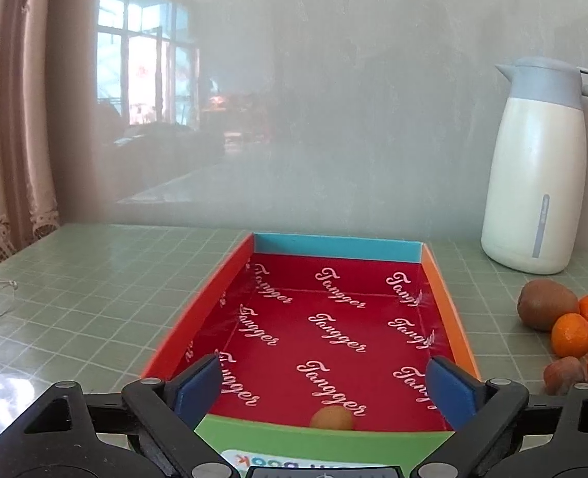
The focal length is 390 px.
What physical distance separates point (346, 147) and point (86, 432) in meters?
0.517

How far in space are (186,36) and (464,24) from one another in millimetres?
413

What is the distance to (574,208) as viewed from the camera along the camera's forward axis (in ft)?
1.226

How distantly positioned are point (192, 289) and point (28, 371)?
185mm

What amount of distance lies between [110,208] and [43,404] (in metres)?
0.647

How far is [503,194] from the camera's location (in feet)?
1.345

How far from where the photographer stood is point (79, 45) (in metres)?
0.566

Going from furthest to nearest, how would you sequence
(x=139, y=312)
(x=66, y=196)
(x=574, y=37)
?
1. (x=66, y=196)
2. (x=574, y=37)
3. (x=139, y=312)

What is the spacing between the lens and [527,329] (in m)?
0.296

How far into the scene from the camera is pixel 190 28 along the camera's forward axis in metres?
0.526

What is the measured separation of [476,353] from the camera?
0.271m

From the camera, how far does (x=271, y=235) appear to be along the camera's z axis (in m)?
0.365

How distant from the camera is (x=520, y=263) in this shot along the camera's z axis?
0.403m

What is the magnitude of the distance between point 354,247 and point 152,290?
207mm

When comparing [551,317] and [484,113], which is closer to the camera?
[551,317]

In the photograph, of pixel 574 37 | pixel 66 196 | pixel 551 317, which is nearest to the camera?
pixel 551 317

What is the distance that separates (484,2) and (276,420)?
57.0 centimetres

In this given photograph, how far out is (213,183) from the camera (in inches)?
23.51

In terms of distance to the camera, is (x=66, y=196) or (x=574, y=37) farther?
(x=66, y=196)

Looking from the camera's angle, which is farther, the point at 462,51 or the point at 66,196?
the point at 66,196

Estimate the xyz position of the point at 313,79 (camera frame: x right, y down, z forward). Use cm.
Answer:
(2.5, -22.9, 51.8)

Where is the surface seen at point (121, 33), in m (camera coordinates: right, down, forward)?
(-0.299, -0.353, 0.547)

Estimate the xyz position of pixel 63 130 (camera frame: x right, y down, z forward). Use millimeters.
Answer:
(-443, -213, 623)
